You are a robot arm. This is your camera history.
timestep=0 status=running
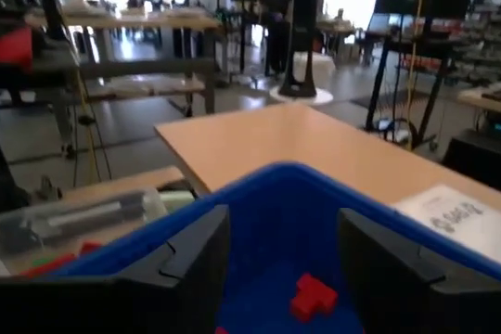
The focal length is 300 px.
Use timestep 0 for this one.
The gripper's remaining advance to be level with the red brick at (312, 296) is 0.267 meters.
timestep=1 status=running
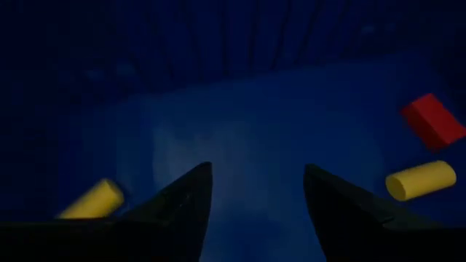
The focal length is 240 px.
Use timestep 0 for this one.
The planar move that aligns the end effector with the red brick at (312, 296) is 0.077 meters right and 0.293 meters down.
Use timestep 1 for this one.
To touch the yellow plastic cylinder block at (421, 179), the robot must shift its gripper 0.188 meters right, 0.079 meters down and 0.119 meters forward.
